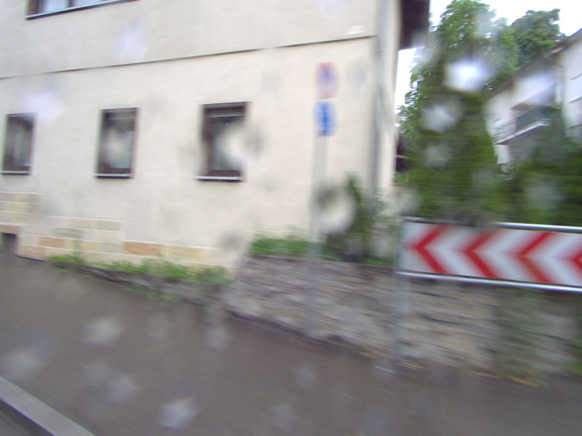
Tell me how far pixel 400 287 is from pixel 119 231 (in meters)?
5.13

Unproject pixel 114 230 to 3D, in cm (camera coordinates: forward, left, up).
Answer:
(656, 323, -21)

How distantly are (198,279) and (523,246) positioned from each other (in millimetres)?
4097

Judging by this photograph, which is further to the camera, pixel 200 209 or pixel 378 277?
pixel 200 209

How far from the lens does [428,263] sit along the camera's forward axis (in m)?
3.76

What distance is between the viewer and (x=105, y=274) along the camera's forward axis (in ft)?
20.0

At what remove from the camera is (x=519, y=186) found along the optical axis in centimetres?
2446

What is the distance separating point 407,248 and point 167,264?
408 cm

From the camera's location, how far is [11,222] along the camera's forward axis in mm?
7446

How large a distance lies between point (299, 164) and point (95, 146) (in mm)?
4107

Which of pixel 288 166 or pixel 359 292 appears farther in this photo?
pixel 288 166

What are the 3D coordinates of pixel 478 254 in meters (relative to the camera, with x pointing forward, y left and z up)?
(3.68, -1.93, -0.37)

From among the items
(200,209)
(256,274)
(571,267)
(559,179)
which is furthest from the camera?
(559,179)

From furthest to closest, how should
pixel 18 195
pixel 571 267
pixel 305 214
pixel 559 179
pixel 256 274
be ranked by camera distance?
1. pixel 18 195
2. pixel 559 179
3. pixel 305 214
4. pixel 256 274
5. pixel 571 267

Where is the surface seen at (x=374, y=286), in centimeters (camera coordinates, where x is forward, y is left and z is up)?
(396, -93, -73)

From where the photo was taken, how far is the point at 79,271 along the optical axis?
6.40 m

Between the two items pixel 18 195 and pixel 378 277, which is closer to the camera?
pixel 378 277

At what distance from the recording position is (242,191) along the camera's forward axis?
5765 millimetres

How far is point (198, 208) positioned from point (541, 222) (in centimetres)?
583

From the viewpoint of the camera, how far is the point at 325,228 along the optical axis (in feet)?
17.3

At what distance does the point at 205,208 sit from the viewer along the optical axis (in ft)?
19.6

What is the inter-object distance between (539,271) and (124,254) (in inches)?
243

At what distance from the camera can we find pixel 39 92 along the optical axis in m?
7.50
